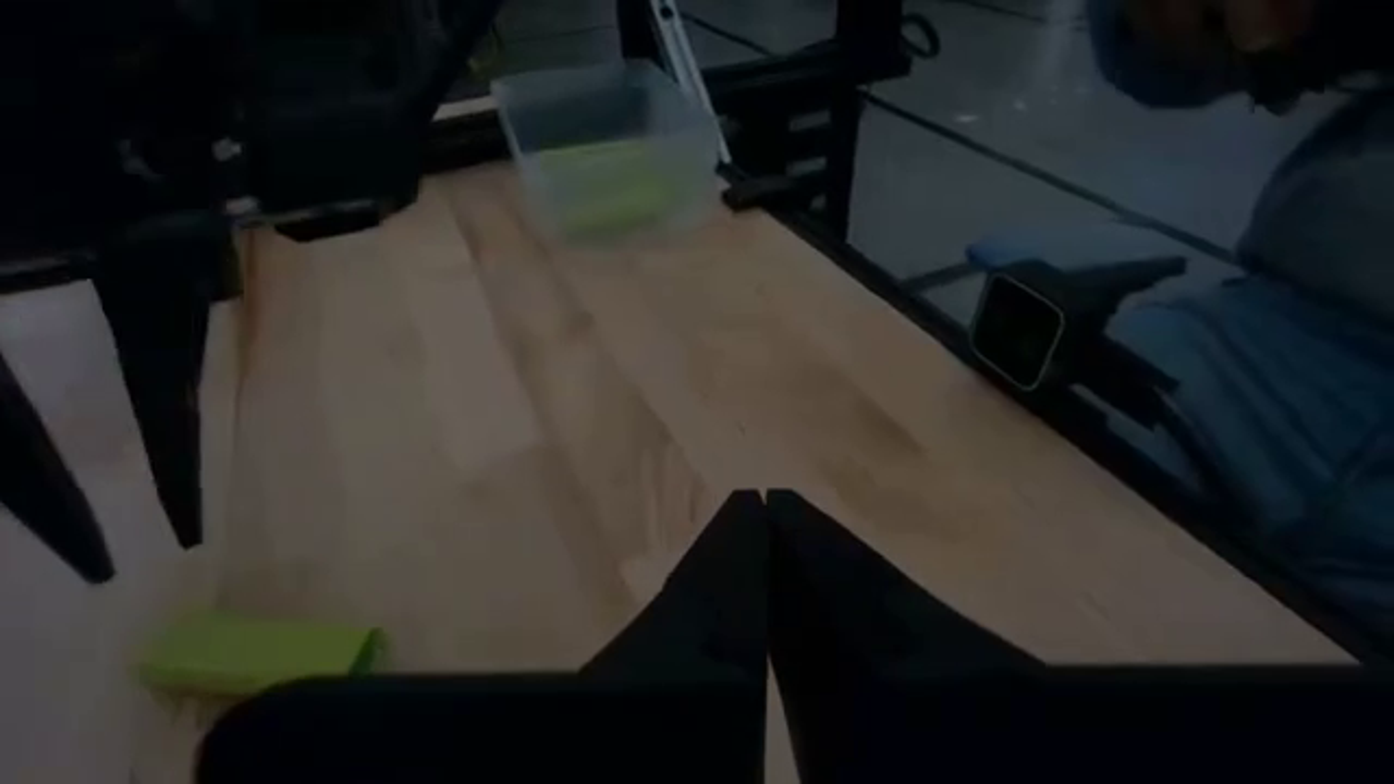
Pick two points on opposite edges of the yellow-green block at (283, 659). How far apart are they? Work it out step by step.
True span ≈ 7.3 cm
Edges: (150, 649), (371, 667)
Span in the image = √((371 − 150)² + (667 − 649)²) = 222 px
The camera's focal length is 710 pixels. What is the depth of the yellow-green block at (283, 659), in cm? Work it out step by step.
Depth = focal length × true span ÷ span in the image = 710 × 7.3 ÷ 222 = 23.3 cm
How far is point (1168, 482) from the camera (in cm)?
27.4
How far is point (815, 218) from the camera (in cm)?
48.0
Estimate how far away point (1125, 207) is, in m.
2.199
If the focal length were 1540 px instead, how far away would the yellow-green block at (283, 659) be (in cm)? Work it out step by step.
Depth = focal length × true span ÷ span in the image = 1540 × 7.3 ÷ 222 = 50.6 cm
